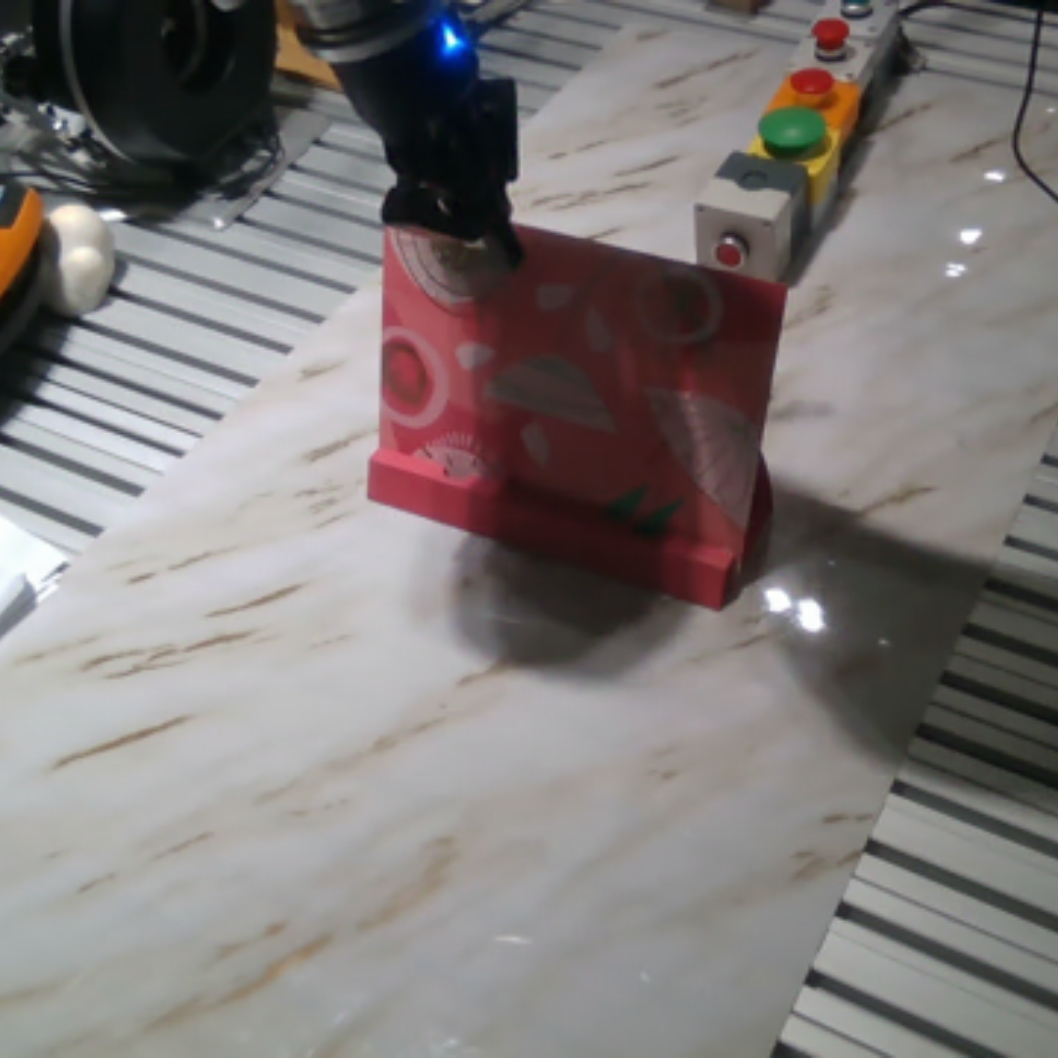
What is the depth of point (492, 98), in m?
0.800
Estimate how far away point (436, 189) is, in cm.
79.0
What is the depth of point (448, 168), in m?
0.765
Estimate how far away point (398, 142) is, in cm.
73.8
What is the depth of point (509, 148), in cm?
81.2
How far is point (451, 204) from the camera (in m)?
0.802
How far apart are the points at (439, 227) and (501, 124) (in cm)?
8.8
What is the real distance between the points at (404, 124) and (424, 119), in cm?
1.2
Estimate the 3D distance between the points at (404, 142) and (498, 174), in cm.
8.1
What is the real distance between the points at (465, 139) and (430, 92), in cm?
6.0
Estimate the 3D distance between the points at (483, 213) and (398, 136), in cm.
7.8
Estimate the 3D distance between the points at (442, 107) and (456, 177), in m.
0.056
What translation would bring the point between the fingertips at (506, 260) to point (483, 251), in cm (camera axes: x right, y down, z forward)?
-1.1, 0.0, -2.6
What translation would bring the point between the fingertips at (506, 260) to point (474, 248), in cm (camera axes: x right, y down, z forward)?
-1.7, -0.2, -2.5
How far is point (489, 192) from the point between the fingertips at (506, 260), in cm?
4.8
